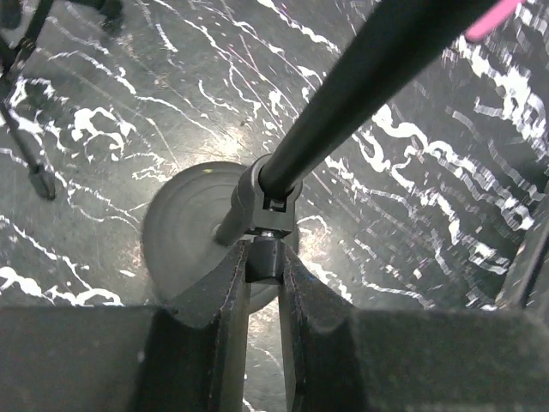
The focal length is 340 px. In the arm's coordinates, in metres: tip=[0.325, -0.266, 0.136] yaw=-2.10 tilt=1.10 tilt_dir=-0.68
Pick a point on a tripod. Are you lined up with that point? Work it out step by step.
Tripod: pixel (14, 57)
Where the gripper would land, going straight down: (222, 262)
Gap right in the picture ≈ -0.146 m
Gap up in the picture ≈ 0.128 m
Picture right, in the arm's axes = (cos(yaw), sin(yaw)) = (cos(-2.10), sin(-2.10)) = (-0.505, -0.863)
Picture up, in the arm's axes = (-sin(yaw), cos(yaw)) = (0.863, -0.505)
Move = gap right · picture right + gap up · picture up = -0.146 · (-0.505, -0.863) + 0.128 · (0.863, -0.505) = (0.184, 0.061) m
New position = tip + move = (0.325, -0.266) + (0.184, 0.061) = (0.509, -0.205) m
Length of the move = √(0.184² + 0.061²) = 0.194 m
Lined up (within 0.02 m)? 0.194 ≥ 0.02, so no
